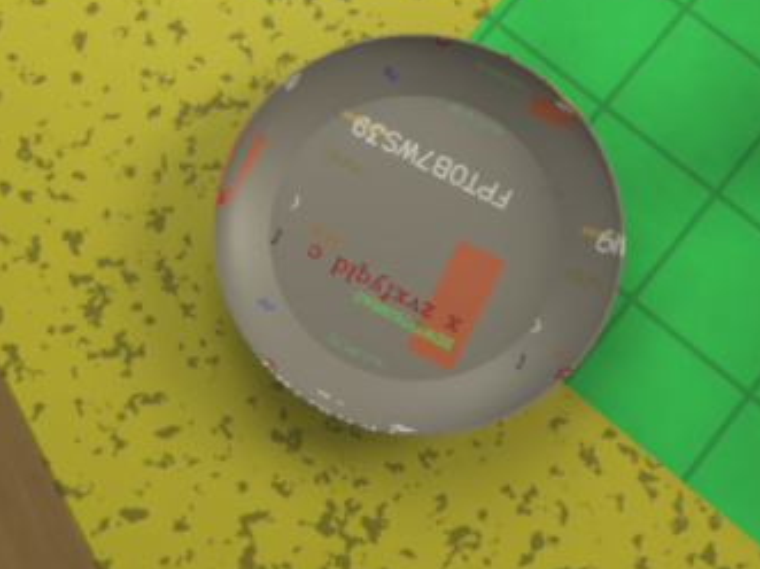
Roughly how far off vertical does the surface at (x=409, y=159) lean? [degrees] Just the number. 90
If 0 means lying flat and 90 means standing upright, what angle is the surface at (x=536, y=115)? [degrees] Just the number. 33
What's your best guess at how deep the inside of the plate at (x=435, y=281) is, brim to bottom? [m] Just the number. 0.015
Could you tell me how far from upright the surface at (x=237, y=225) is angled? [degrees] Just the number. 54
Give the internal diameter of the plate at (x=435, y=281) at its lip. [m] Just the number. 0.146
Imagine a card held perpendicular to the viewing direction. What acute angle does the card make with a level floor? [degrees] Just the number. 9
